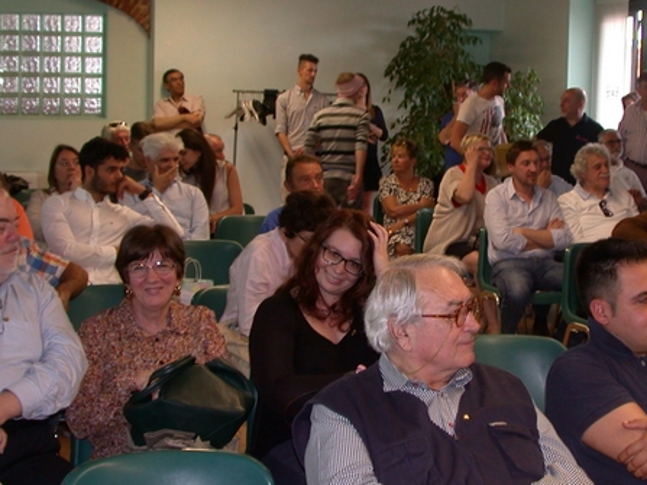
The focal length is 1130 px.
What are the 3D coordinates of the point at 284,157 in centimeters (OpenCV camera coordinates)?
(-40, -88, 1163)

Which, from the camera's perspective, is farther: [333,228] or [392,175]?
[392,175]

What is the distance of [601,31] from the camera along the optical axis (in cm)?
1098

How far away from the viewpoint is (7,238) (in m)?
3.13

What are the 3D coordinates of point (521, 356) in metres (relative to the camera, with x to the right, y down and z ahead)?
(0.59, 0.34, 3.30)

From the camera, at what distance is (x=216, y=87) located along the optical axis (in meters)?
11.5

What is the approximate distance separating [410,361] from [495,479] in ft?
1.05

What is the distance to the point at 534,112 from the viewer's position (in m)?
11.1

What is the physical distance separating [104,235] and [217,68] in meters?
6.38

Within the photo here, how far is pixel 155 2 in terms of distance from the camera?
11318 millimetres

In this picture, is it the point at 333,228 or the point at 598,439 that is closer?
the point at 598,439

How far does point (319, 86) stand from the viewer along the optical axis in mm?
11902

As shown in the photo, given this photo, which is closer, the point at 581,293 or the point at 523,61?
the point at 581,293

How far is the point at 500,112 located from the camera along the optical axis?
9135 mm

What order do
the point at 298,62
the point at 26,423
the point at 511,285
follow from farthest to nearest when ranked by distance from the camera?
the point at 298,62 → the point at 511,285 → the point at 26,423

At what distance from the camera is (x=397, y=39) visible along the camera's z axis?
1207 centimetres

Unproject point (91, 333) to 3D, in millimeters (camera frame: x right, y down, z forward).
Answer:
(-686, 271, 3434)

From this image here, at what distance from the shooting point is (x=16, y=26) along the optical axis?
1144 centimetres

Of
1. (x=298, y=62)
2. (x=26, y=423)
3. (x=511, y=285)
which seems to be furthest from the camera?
(x=298, y=62)

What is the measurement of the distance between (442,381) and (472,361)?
0.08 m

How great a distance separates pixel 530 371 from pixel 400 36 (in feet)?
30.0

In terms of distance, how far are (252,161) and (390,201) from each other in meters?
4.66

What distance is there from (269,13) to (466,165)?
5317 mm
